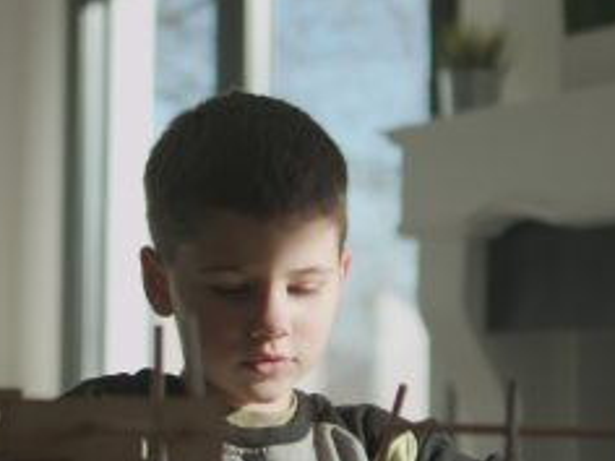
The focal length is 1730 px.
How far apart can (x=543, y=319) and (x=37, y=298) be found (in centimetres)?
266

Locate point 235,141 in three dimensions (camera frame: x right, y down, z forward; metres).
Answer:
(-0.05, -0.06, 1.22)

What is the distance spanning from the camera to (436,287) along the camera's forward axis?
315 centimetres

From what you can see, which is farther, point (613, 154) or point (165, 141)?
point (613, 154)

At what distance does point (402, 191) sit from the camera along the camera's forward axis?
321 centimetres

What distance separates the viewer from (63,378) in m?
5.16

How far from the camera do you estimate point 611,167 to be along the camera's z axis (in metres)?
2.74

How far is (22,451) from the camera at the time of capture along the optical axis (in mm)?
710

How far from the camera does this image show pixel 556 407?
3173 millimetres

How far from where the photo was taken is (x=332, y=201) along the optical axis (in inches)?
47.4

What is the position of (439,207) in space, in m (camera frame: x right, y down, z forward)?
(0.24, -0.04, 3.12)

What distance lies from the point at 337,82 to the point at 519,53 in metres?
0.84

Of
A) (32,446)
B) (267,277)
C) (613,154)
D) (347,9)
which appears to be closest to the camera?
(32,446)

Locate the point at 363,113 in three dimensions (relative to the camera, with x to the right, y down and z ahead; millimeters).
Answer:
(133, -278, 4117)

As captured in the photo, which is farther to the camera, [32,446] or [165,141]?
[165,141]

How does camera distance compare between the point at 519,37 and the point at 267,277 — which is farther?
the point at 519,37

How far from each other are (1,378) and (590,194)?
2.98 m

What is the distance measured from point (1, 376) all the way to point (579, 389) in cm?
264

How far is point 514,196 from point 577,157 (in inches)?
6.7

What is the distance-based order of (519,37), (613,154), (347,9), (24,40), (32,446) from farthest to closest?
(24,40) > (347,9) > (519,37) > (613,154) > (32,446)

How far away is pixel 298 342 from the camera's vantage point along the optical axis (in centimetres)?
117

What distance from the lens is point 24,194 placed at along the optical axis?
544 cm

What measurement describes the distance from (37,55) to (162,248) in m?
4.29
